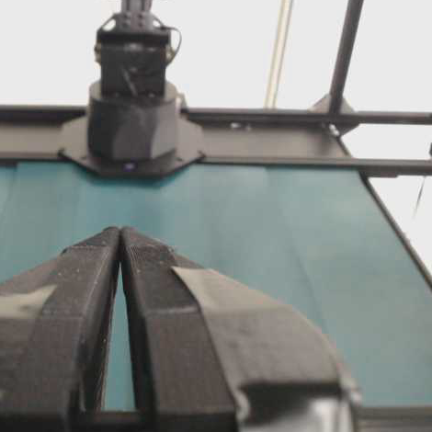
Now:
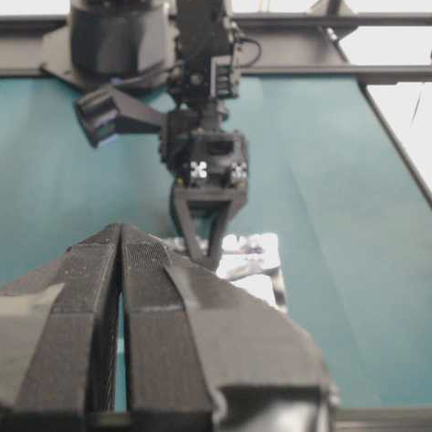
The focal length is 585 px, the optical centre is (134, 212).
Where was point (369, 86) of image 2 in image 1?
[370, 178]
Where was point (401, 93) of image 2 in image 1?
[402, 186]
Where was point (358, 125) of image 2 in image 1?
[361, 213]
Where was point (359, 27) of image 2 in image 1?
[360, 124]
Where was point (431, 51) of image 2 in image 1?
[430, 148]
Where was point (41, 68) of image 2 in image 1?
[59, 153]
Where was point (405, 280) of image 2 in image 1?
[409, 361]
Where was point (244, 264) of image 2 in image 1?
hidden
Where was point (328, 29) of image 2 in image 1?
[331, 126]
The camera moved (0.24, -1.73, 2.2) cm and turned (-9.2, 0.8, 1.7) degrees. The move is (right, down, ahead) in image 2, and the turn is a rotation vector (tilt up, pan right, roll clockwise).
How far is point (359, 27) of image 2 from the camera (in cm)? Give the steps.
In image 1: (360, 124)
Lens distortion: small
Corrected for the turn = (360, 124) rotated by (9.2, -0.8, -1.7) degrees = (355, 19)
Disparity in y = 19 - 27 = -8 px, too small to triangulate
Depth by eye ≈ 81.1 cm
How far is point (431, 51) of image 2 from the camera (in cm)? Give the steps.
In image 1: (430, 148)
Lens distortion: small
Corrected for the turn = (430, 148) rotated by (9.2, -0.8, -1.7) degrees = (426, 42)
Disparity in y = 42 - 51 = -9 px, too small to triangulate
Depth by eye ≈ 77.1 cm
